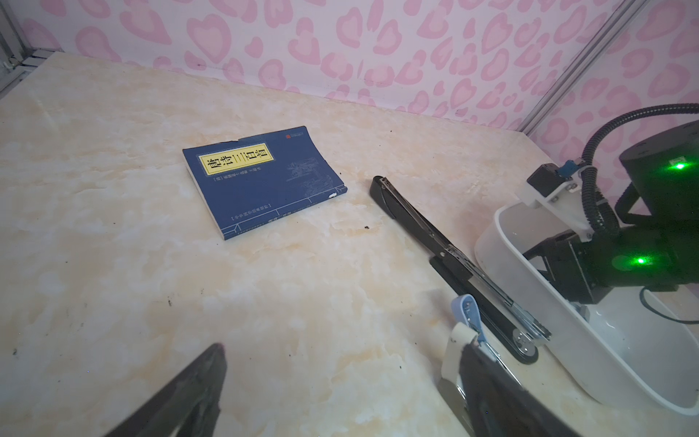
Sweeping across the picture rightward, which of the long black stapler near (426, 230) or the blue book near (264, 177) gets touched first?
The blue book
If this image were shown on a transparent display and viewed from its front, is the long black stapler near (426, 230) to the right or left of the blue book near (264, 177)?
Right
